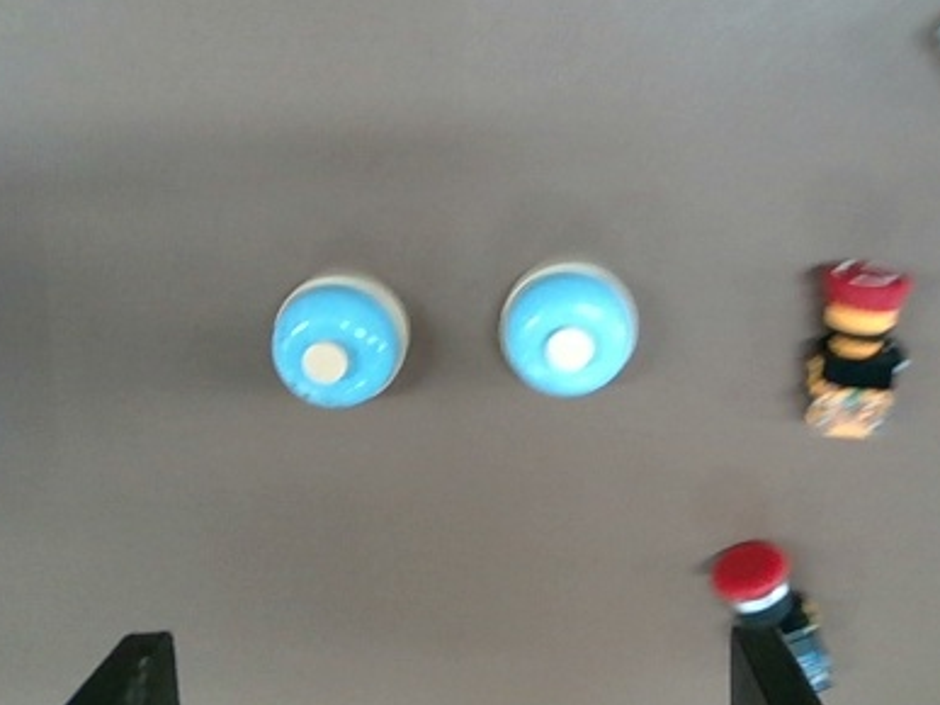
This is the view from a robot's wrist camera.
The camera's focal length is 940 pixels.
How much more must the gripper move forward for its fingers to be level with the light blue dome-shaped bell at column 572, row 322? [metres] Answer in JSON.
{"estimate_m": 0.255}
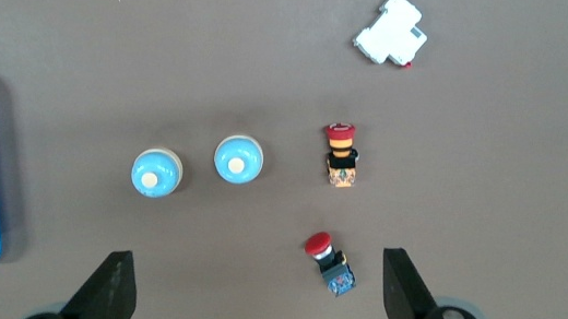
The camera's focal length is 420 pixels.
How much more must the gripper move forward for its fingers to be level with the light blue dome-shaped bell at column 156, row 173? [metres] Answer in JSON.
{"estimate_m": 0.353}
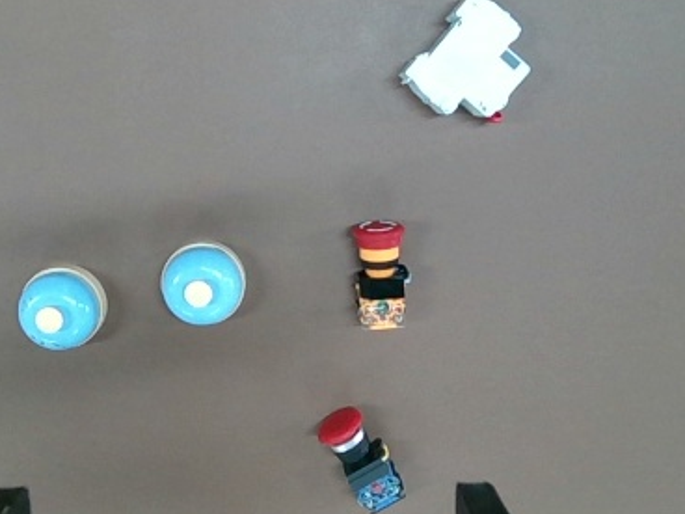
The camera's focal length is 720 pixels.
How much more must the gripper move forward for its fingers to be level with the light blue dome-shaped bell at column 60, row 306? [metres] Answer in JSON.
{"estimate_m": 0.352}
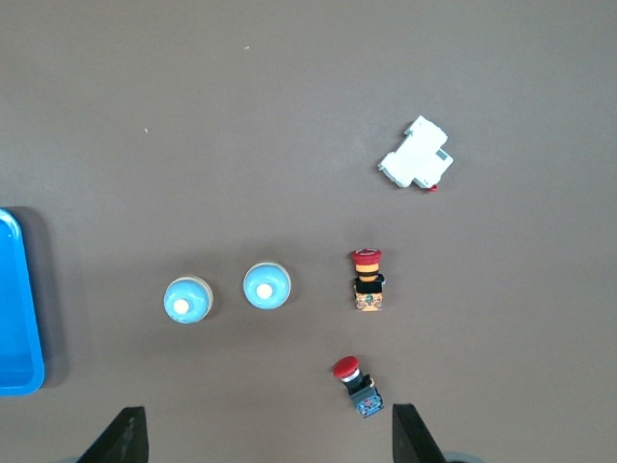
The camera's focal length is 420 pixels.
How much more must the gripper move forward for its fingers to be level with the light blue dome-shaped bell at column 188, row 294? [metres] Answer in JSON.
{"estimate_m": 0.369}
